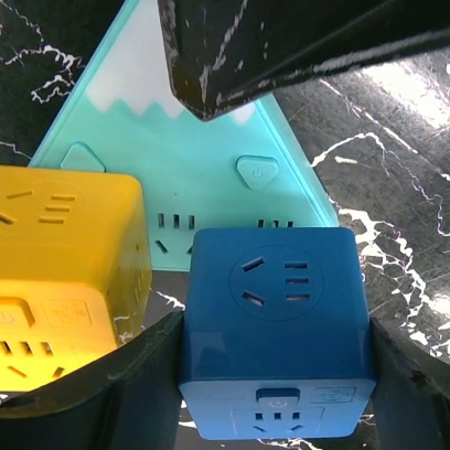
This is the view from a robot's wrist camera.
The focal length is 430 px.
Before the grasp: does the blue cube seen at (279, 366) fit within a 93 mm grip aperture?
yes

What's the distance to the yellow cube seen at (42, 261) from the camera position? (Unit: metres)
0.125 m or so.

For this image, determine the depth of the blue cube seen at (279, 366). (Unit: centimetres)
It's roughly 12.2 cm from the lens.

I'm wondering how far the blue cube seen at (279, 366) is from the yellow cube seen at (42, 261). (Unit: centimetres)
Around 7.5 cm.

